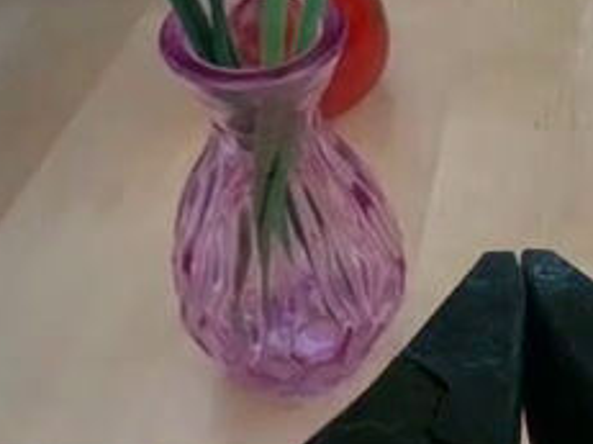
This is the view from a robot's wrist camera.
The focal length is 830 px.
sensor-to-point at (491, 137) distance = 30.5 cm
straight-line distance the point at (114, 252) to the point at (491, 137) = 14.0 cm
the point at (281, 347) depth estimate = 21.5 cm
